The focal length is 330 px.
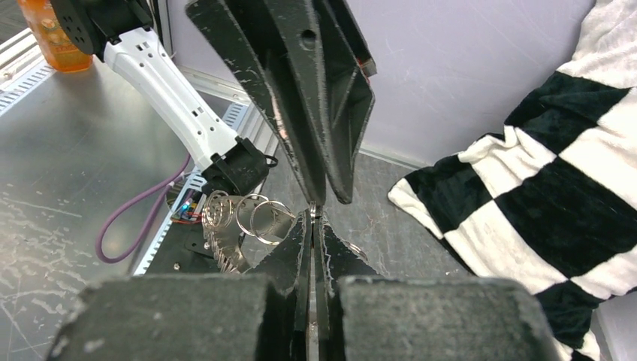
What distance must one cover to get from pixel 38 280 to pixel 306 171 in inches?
18.79

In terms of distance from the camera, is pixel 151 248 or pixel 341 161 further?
pixel 151 248

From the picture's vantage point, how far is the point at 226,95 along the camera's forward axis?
28.75 inches

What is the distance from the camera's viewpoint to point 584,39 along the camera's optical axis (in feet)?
1.70

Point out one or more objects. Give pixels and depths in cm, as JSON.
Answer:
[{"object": "orange bottle", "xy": [55, 37], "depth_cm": 58.3}]

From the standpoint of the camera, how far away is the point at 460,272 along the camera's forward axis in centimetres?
60.8

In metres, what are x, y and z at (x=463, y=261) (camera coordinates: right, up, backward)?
(0.282, -0.154, -0.624)

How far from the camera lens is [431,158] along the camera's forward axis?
31.46 inches

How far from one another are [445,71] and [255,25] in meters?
0.57

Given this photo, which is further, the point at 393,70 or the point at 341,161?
the point at 393,70

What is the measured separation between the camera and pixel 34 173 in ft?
1.69

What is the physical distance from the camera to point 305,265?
0.288 feet

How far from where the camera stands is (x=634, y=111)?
43.9 cm

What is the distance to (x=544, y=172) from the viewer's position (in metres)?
0.50

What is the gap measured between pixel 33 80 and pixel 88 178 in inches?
10.35

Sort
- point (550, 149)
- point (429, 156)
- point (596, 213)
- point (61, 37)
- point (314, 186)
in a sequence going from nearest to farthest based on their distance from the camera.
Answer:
point (314, 186) < point (596, 213) < point (550, 149) < point (61, 37) < point (429, 156)

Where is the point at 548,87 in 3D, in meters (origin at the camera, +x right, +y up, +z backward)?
(0.398, 0.161, -0.552)

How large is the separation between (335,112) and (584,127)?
1.612ft
